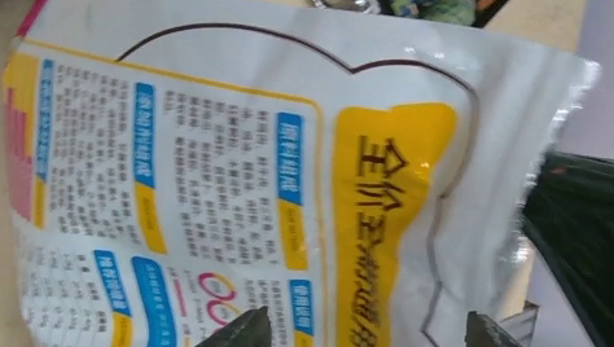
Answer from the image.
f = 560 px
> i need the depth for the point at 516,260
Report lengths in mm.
153 millimeters.
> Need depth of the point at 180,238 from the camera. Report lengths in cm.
23.2 centimeters.
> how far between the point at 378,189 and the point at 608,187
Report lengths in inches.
2.7 inches.
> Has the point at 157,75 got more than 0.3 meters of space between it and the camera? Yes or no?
No.
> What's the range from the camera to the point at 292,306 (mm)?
216 millimeters.
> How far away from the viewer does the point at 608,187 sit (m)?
0.136 meters.
